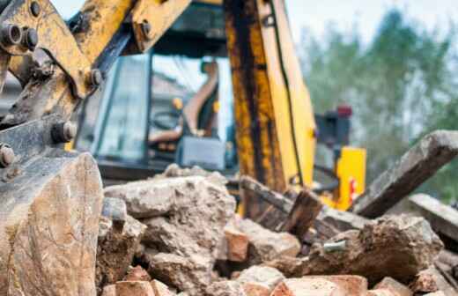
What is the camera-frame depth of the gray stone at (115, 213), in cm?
187.1
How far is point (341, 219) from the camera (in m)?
2.932
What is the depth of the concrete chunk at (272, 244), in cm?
270.5
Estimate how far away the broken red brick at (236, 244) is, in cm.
272.1
